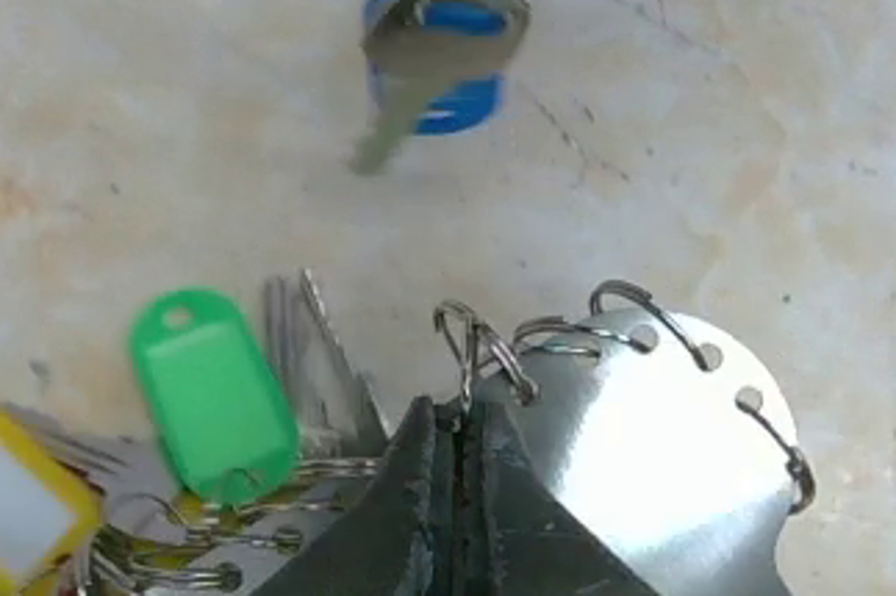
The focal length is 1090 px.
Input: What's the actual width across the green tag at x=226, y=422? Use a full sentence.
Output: The true width of the green tag at x=226, y=422 is 0.023 meters.
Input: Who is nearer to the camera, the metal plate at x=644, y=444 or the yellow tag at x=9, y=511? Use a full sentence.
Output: Depth-wise, of the metal plate at x=644, y=444 and the yellow tag at x=9, y=511, the nearer is the metal plate.
